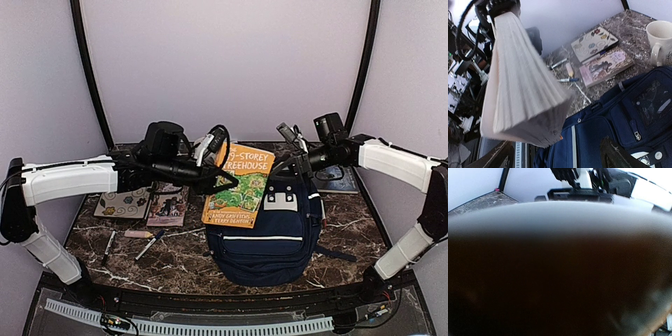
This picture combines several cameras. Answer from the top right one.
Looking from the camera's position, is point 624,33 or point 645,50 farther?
point 624,33

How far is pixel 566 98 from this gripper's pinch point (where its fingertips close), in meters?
0.054

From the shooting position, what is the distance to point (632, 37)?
1.413 ft

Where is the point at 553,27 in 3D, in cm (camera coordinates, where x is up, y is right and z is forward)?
(35.6, -2.3, 70.1)

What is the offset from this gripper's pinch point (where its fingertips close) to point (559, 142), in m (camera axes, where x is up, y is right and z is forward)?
(-0.107, 0.007, 0.204)

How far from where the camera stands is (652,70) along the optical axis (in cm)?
21.9

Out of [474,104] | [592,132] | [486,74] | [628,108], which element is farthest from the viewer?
[474,104]

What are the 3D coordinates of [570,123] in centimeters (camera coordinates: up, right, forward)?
(-11.5, 3.9, 34.1)

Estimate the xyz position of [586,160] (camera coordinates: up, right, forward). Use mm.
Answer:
(-169, 67, 226)

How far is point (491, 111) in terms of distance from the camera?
0.064 m

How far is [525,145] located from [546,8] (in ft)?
2.361

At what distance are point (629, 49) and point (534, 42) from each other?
1.276 ft

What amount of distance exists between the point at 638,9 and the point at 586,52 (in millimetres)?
469

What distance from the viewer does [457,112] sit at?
2.404 metres

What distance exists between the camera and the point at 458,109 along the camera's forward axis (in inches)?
96.69

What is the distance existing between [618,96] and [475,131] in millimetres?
1048

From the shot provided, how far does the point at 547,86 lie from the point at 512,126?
2.9cm

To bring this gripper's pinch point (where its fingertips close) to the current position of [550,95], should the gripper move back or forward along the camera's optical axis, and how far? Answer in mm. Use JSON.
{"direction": "back", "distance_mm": 30}

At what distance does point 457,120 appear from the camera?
0.781 meters

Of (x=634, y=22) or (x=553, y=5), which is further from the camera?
(x=553, y=5)

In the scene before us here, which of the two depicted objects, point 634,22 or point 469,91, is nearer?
point 634,22

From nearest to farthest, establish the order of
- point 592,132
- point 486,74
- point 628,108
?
point 628,108 → point 592,132 → point 486,74

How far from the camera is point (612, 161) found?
74 mm

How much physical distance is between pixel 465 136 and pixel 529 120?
1.285m

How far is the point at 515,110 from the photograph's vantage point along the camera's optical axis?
61 millimetres

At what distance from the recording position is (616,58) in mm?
407

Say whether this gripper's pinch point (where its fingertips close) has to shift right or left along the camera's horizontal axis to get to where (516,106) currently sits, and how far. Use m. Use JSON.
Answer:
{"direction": "left", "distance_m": 0.023}
